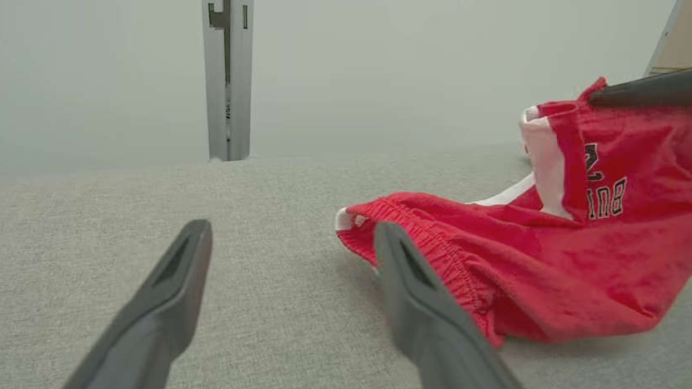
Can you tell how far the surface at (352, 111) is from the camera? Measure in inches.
around 31.9 in

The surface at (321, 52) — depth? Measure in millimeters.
around 728 mm

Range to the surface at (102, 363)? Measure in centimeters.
around 5.8 cm

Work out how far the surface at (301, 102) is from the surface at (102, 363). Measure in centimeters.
around 72.9 cm

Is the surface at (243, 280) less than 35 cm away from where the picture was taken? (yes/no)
yes

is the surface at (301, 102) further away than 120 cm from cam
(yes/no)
no

